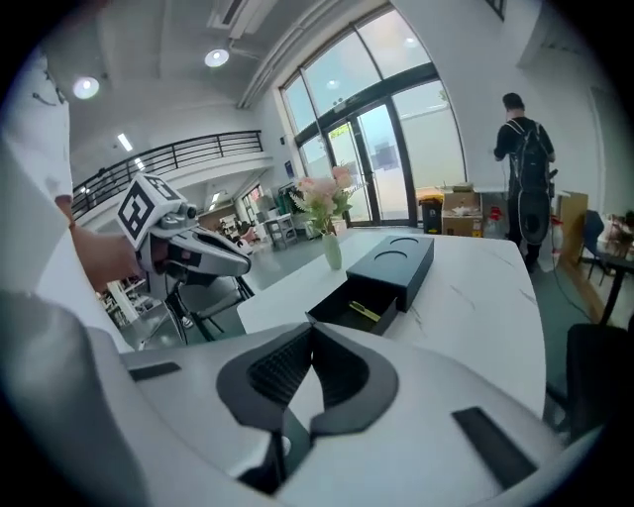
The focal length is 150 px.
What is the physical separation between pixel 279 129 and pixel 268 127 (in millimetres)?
575

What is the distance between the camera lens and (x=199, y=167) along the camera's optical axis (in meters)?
2.802

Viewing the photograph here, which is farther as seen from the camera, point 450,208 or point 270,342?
point 450,208

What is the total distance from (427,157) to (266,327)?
3065 mm

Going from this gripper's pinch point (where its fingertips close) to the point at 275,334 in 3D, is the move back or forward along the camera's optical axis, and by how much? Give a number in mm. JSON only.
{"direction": "back", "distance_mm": 25}

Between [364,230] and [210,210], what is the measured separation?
531.2cm

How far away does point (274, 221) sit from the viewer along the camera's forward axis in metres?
3.685

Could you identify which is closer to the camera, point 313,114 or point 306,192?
point 306,192

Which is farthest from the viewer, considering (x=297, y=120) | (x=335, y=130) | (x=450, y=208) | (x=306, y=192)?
(x=297, y=120)

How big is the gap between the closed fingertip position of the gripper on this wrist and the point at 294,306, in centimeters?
31.3

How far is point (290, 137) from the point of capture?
3.483 metres

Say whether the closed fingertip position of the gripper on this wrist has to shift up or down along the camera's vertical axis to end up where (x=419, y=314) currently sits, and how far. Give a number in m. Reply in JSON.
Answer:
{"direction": "down", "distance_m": 0.077}

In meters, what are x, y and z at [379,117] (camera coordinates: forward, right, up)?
(2.111, 1.202, 2.452)

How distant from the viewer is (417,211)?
95.86 inches

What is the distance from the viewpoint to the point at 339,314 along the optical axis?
1.055ft

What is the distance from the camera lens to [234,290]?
1.139 m

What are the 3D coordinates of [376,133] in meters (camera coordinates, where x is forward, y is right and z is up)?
(2.309, 1.176, 2.212)

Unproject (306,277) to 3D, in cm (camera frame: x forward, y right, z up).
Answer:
(52.6, -3.0, -10.1)

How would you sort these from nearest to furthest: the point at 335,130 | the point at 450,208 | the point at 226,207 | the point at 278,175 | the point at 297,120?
the point at 450,208 → the point at 335,130 → the point at 297,120 → the point at 278,175 → the point at 226,207

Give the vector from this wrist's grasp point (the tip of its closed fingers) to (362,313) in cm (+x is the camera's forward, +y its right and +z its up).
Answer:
(19.1, 10.7, -8.4)

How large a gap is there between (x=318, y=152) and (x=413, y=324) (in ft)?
13.227

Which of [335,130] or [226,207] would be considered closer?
[335,130]

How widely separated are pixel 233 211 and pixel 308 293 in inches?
241.33

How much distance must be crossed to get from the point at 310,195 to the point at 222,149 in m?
4.773

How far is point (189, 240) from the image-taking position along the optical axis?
0.158m

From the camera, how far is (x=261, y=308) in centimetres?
42.5

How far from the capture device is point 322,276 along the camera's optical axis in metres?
0.504
